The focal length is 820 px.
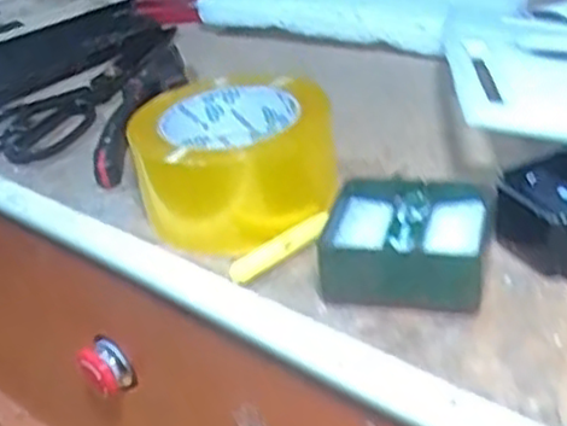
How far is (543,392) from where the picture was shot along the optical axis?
0.33 m

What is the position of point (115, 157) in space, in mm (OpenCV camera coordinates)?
(-109, -36, 534)

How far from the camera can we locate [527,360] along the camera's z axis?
1.141 feet

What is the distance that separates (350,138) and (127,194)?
0.15 m

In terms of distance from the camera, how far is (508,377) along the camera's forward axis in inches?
13.45

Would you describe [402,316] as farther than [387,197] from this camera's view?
No

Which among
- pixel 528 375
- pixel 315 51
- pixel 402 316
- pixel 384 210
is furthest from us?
pixel 315 51

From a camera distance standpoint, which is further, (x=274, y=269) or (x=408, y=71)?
(x=408, y=71)

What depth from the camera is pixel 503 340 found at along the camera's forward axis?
14.18 inches

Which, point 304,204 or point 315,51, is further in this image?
point 315,51

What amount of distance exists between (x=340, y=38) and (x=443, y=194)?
0.32 m

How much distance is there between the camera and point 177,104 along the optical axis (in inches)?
19.22

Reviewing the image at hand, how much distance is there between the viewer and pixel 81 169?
55.6cm

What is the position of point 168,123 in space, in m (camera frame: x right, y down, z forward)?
(-0.067, -0.052, 0.479)

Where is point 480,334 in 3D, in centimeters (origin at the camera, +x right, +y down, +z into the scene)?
(8.8, 5.5, 36.5)

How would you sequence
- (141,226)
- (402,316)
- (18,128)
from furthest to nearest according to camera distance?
1. (18,128)
2. (141,226)
3. (402,316)

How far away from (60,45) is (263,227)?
1.264ft

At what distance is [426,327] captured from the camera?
371 millimetres

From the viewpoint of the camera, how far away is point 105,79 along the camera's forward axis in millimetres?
662

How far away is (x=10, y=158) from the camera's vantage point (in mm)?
582

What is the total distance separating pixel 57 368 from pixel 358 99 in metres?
0.29

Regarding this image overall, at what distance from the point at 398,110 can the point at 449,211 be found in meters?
0.19

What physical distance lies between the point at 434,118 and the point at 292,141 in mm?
156
